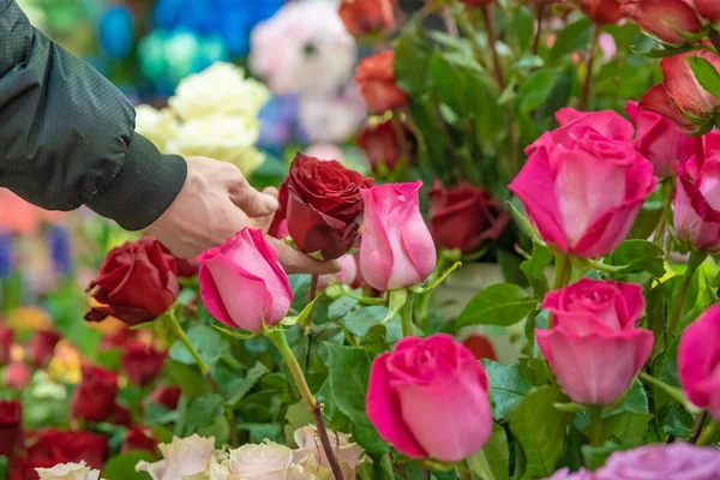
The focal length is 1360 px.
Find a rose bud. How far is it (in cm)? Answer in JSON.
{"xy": [585, 183], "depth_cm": 75.9}
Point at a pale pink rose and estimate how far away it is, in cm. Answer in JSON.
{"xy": [395, 238], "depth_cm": 84.9}
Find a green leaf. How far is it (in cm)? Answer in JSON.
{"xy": [354, 393], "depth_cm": 84.5}
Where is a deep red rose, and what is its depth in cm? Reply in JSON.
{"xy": [322, 205], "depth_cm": 90.8}
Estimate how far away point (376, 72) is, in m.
1.352
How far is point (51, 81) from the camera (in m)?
0.942
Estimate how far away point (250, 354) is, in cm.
110.8
